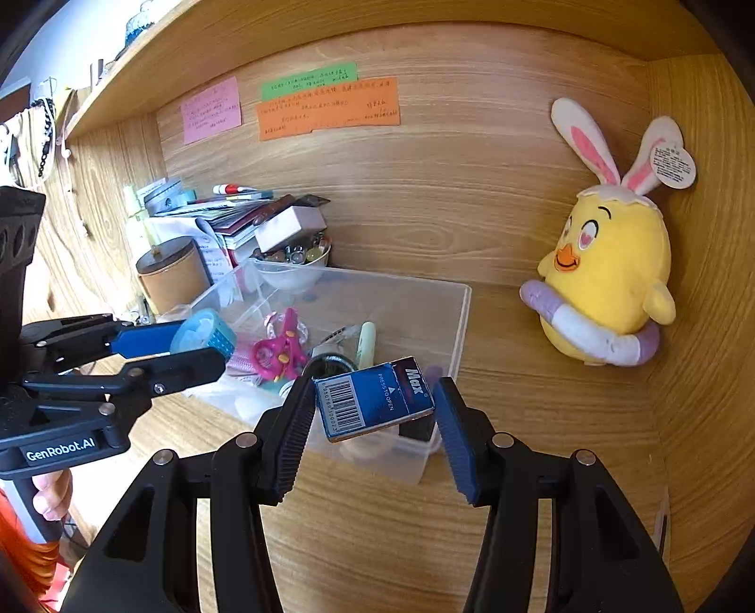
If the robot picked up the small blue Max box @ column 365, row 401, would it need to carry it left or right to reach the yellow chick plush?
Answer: Right
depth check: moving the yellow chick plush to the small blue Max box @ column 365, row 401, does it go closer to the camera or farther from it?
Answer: Closer
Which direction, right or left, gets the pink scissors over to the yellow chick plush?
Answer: Right
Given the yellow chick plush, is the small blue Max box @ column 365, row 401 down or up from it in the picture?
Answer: Down
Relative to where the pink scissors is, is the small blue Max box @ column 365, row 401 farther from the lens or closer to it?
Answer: Closer
